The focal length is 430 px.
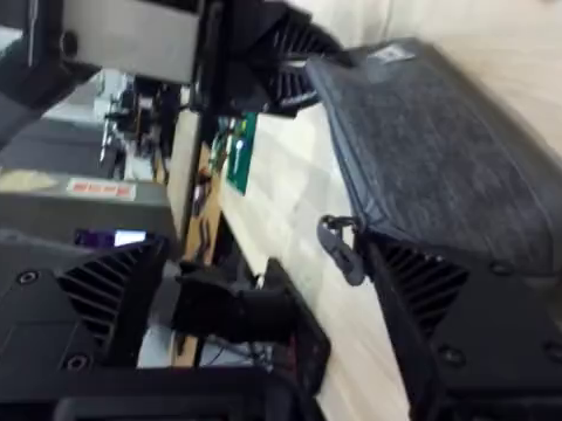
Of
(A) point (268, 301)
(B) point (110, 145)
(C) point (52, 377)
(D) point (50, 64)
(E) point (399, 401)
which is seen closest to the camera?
(C) point (52, 377)

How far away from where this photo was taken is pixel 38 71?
357mm

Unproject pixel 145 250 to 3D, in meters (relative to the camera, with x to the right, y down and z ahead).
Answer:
(-0.053, 0.016, 0.166)

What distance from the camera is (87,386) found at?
0.321 ft

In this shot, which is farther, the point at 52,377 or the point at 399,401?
the point at 399,401

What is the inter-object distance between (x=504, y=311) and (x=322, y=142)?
396 mm

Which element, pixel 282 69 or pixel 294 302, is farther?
pixel 294 302

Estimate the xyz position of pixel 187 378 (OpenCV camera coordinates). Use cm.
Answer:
(-2.2, 3.9, 9.9)

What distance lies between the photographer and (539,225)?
0.204 m

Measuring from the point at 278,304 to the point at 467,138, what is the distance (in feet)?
1.038

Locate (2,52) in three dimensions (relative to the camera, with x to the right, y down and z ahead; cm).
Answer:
(-23.9, -13.6, 35.4)

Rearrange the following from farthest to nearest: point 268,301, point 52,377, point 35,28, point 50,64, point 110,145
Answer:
point 110,145
point 268,301
point 50,64
point 35,28
point 52,377

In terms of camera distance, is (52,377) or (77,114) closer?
(52,377)

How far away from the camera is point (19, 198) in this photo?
302.4 centimetres

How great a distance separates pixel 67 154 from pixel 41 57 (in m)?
5.525

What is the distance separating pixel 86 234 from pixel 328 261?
185.4 centimetres

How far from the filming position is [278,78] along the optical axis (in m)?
0.333

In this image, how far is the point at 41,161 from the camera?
500.9cm

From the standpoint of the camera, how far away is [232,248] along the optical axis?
5.387 ft

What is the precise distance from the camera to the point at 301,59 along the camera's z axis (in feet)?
1.062

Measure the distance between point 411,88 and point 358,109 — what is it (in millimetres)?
40

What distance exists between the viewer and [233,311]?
0.472 meters

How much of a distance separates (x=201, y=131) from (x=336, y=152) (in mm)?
2075
